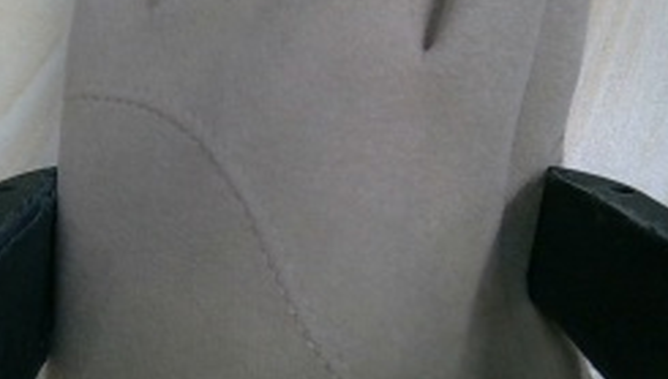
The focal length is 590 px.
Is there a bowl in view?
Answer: No, there isn't.
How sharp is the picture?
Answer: Somewhat soft and grainy.
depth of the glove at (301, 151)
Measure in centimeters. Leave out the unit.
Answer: 9.4
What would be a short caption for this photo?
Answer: Stitched grayish-brown glove between black gripper fingers
